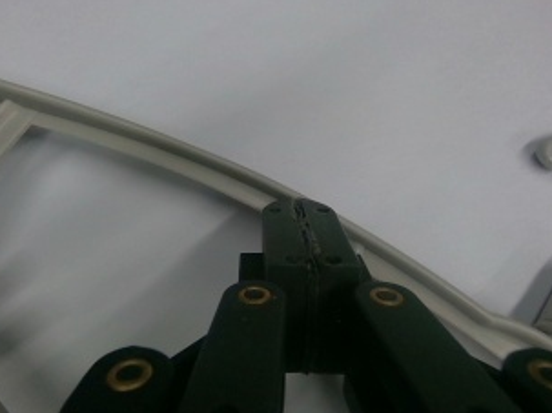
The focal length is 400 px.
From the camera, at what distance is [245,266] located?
8.8cm

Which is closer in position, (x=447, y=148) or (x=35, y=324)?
(x=35, y=324)

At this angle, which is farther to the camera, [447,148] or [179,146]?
[447,148]

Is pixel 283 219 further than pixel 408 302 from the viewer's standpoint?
Yes

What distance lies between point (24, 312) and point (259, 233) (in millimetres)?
62

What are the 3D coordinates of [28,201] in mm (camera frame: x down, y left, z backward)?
(-2, 71, -111)

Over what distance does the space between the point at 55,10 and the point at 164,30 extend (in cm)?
4.6

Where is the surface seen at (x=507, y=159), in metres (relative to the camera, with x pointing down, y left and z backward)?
(-0.016, -0.080, -0.139)

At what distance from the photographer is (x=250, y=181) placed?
10.5cm

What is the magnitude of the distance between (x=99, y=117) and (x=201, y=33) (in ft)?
0.21

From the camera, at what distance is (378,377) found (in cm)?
6.4

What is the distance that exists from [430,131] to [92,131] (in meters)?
0.11

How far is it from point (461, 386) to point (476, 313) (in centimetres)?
4.9

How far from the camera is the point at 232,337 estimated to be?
0.06 m

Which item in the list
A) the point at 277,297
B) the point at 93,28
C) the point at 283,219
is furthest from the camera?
the point at 93,28

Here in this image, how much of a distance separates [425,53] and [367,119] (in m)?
0.04

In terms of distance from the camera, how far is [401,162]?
0.447ft

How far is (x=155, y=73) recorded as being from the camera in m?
0.15

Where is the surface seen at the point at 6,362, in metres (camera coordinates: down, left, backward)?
(0.037, 0.064, -0.090)

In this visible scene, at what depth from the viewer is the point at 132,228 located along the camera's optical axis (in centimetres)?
10.8

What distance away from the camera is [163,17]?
6.17 inches

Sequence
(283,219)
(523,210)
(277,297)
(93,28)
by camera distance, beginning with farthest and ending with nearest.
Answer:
1. (93,28)
2. (523,210)
3. (283,219)
4. (277,297)

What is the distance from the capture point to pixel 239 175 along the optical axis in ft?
0.34
